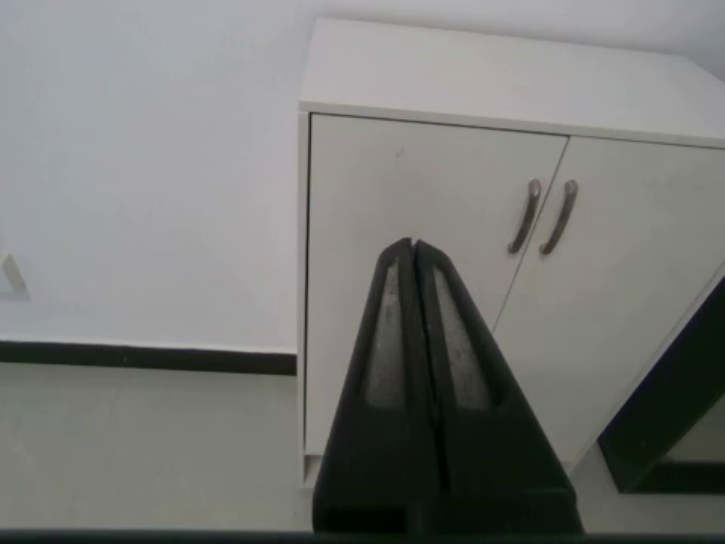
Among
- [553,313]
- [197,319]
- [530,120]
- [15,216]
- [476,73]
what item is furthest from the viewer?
[197,319]

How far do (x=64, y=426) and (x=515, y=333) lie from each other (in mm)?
1000

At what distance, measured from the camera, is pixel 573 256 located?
2.054 ft

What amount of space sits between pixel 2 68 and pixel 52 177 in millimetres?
186

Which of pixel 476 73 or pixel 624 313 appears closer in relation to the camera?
pixel 476 73

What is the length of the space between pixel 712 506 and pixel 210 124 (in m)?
1.37

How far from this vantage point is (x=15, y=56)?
0.74 metres

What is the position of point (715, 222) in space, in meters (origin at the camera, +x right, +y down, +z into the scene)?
(0.437, -0.061, 0.595)

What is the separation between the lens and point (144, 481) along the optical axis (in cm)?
103.9

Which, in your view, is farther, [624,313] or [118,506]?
[118,506]

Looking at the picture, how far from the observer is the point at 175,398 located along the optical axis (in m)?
1.17

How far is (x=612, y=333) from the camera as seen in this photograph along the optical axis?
728 mm

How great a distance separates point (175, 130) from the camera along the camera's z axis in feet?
2.69

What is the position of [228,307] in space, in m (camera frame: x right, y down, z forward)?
(-0.295, 0.078, 1.093)

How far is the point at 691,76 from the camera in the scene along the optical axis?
26.77 inches

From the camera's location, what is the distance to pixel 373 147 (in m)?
0.50

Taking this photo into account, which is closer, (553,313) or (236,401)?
(553,313)

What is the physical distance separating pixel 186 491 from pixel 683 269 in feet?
3.29

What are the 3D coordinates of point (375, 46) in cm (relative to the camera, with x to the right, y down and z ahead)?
(1.7, -28.5, 62.2)

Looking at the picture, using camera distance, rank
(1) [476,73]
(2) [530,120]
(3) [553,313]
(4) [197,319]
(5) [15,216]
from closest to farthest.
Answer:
(2) [530,120] → (1) [476,73] → (3) [553,313] → (5) [15,216] → (4) [197,319]

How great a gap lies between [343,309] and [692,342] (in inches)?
26.95

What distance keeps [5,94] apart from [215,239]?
1.290ft

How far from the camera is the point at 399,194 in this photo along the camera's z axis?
545 mm
